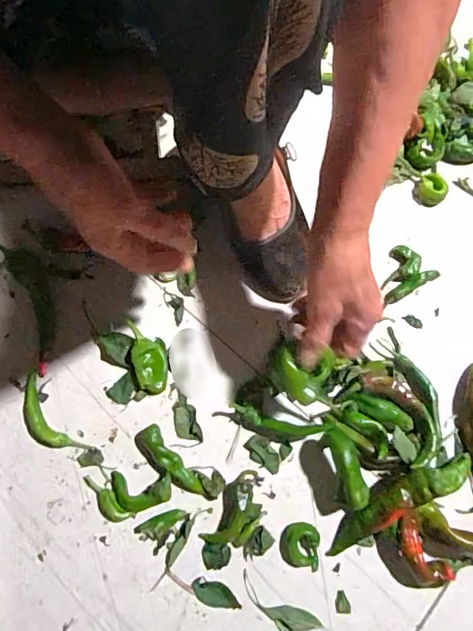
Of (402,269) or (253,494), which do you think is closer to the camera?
(253,494)

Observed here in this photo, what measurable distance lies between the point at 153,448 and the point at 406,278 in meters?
0.338

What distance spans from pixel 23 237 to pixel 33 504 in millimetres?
296

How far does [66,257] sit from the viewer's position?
517 millimetres

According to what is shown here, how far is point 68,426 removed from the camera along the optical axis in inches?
18.39

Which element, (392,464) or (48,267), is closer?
(392,464)

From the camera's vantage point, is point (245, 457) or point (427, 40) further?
point (245, 457)

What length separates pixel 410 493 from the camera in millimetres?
416

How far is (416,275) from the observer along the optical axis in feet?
1.662

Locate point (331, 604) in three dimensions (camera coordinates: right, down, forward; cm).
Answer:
(9.2, 28.0, 42.8)

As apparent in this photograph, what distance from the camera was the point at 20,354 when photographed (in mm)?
487

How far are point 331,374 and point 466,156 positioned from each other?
33.0 centimetres

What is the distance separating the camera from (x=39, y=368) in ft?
1.575

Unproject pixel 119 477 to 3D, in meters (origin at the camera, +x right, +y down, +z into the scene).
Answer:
(-0.120, 0.166, 0.452)

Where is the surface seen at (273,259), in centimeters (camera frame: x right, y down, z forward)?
(4.1, -6.2, 49.5)

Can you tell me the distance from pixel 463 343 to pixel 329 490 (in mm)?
223

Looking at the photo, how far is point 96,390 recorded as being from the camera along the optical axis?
477 mm

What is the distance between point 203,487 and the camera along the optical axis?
44.3 cm

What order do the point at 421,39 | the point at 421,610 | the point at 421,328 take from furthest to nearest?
the point at 421,328 > the point at 421,610 > the point at 421,39

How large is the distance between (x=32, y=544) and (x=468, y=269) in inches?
22.17

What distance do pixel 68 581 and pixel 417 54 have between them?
1.758 feet

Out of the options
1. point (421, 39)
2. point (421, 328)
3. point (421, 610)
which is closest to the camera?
point (421, 39)

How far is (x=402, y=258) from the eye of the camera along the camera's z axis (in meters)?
0.518
